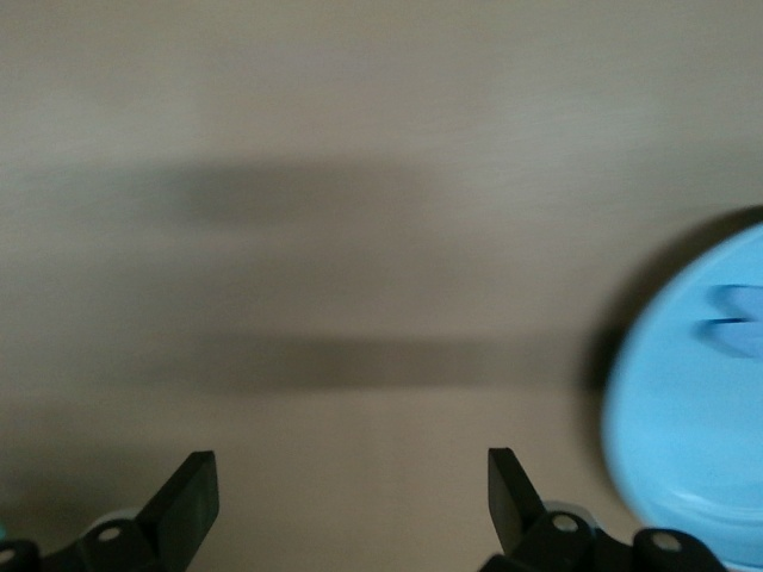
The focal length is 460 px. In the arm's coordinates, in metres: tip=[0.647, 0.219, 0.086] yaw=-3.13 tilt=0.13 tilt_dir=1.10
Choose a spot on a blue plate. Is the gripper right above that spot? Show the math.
Blue plate: pixel (682, 429)
Going straight down, the gripper lands at: (372, 359)
Offset right in the image: about 0.167 m
Offset up in the image: about -0.037 m
Image right, in the arm's axes = (cos(yaw), sin(yaw)) = (cos(-3.13), sin(-3.13)) = (-1.000, -0.012)
Image up, in the arm's axes = (-sin(yaw), cos(yaw)) = (0.012, -1.000)
Move = offset right * image right + offset up * image up = 0.167 * (-1.000, -0.012) + (-0.037) * (0.012, -1.000) = (-0.167, 0.035) m
Target = tip + move = (0.647, 0.219) + (-0.167, 0.035) = (0.480, 0.254) m
Distance to move = sqrt((-0.167)^2 + 0.035^2) = 0.171 m
Lined up (within 0.02 m)? 0.171 >= 0.02, so no
